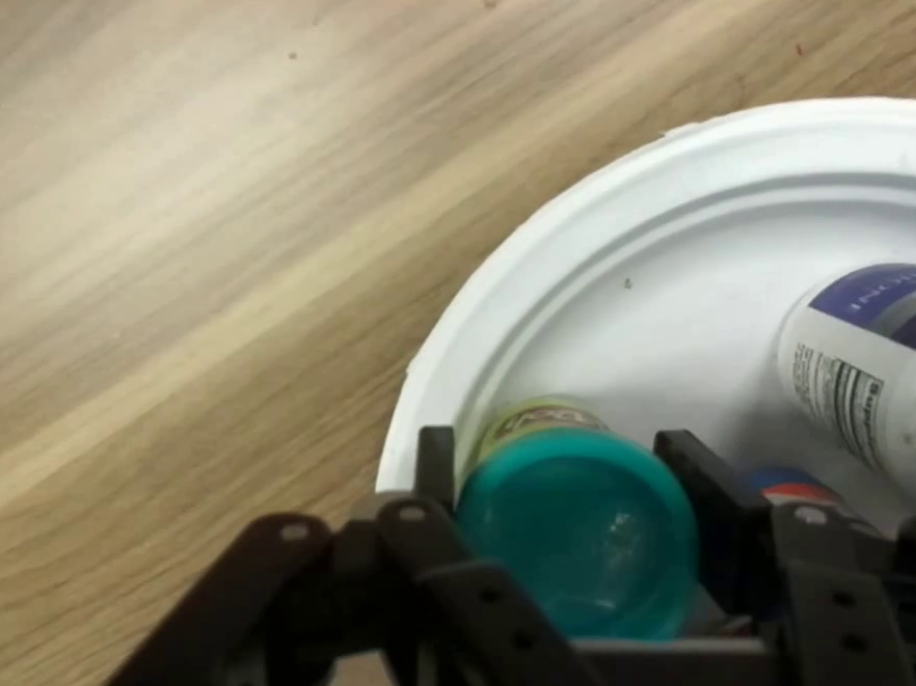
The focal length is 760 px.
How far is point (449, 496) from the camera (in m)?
0.134
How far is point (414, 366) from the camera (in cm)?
18.6
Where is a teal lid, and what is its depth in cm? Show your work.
Position in the image: (575, 512)
Edge pixels: (504, 445), (684, 616)
Span in the image = sqrt((684 - 504)^2 + (616 - 445)^2) = 248 px
Physical span ≈ 4.8 cm
Distance from the camera = focal length * physical span / span in the image = 760 * 4.8 / 248 = 14.7 cm
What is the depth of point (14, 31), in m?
0.193
